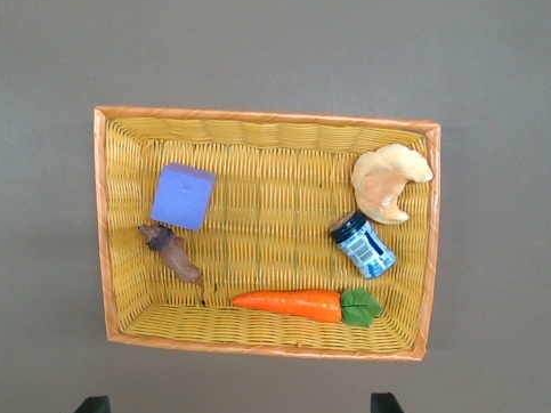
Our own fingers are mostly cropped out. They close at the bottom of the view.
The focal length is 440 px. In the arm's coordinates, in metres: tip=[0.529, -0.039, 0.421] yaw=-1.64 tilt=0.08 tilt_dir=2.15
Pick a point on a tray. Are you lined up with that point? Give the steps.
Tray: pixel (269, 116)
Going straight down, the gripper lands at: (280, 234)
Offset right in the picture ≈ -0.008 m
Offset up in the picture ≈ 0.141 m
Picture right, in the arm's axes = (cos(yaw), sin(yaw)) = (cos(-1.64), sin(-1.64)) = (-0.069, -0.998)
Picture up, in the arm's axes = (-sin(yaw), cos(yaw)) = (0.998, -0.069)
Move = offset right × picture right + offset up × picture up = -0.008 × (-0.069, -0.998) + 0.141 × (0.998, -0.069) = (0.141, -0.002) m
Target = tip + move = (0.529, -0.039) + (0.141, -0.002) = (0.670, -0.041) m
Length of the move = √(0.141² + (-0.002)²) = 0.141 m
Lined up (within 0.02 m)? 0.141 ≥ 0.02, so no
